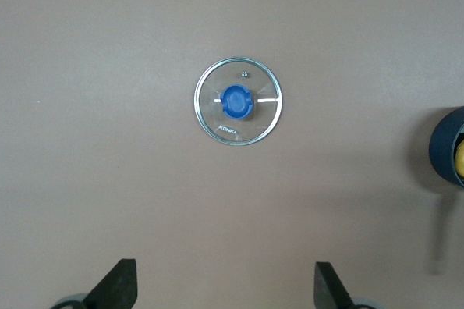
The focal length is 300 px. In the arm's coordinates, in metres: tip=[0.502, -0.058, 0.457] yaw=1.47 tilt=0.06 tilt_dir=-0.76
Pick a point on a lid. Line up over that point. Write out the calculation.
Lid: pixel (238, 97)
Spot straight below the gripper: (248, 164)
Gap right in the picture ≈ -0.015 m
Gap up in the picture ≈ 0.131 m
Picture right, in the arm's axes = (cos(yaw), sin(yaw)) = (cos(1.47), sin(1.47)) = (0.101, 0.995)
Picture up, in the arm's axes = (-sin(yaw), cos(yaw)) = (-0.995, 0.101)
Move = gap right × picture right + gap up × picture up = -0.015 × (0.101, 0.995) + 0.131 × (-0.995, 0.101) = (-0.132, -0.002) m
New position = tip + move = (0.502, -0.058) + (-0.132, -0.002) = (0.370, -0.060) m
Distance to move = √((-0.132)² + (-0.002)²) = 0.132 m
Lined up before moving (within 0.02 m)? 0.132 ≥ 0.02, so no
